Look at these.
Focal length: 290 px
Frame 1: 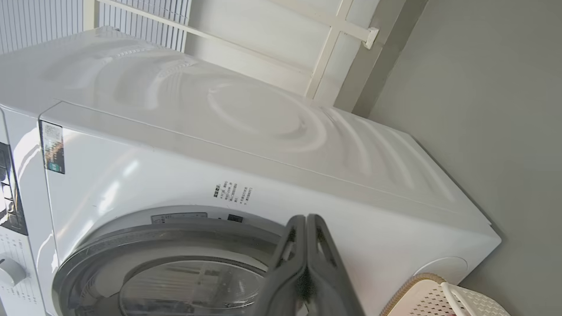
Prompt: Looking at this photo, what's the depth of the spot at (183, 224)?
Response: 0.351 m

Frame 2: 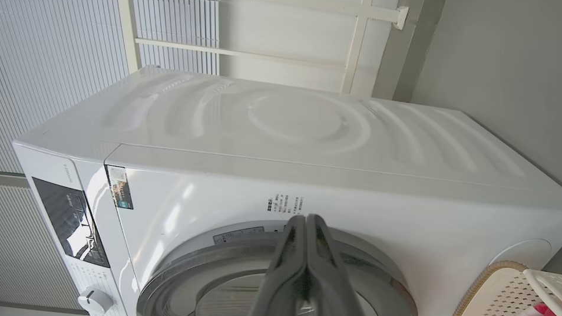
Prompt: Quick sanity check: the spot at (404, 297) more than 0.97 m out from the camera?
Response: No

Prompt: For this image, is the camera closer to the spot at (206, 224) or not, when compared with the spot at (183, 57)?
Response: Yes

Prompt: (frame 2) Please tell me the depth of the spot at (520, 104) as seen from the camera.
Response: 0.528 m

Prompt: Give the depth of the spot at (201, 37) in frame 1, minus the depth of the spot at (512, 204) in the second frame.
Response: 0.705 m

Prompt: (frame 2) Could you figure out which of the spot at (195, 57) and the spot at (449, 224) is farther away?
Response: The spot at (195, 57)

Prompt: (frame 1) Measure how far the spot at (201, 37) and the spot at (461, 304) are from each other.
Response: 1.066 m

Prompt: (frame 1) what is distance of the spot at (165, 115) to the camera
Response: 0.401 m

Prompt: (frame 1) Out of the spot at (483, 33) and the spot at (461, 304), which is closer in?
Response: The spot at (461, 304)

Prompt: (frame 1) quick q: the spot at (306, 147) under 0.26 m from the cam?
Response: No

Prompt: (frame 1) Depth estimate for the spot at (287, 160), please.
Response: 0.408 m

